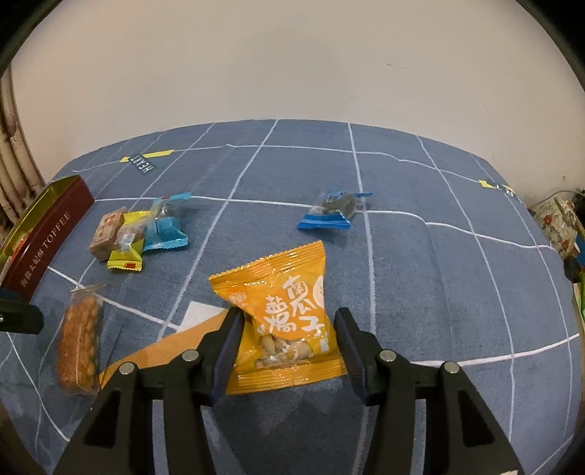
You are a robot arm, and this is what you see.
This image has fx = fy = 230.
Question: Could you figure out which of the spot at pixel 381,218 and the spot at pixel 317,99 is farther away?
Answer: the spot at pixel 317,99

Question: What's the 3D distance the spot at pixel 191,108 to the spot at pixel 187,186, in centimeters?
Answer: It's about 26 cm.

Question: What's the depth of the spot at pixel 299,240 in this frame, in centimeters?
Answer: Maybe 17 cm.

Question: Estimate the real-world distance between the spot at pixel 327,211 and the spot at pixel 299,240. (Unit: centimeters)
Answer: About 3 cm apart.

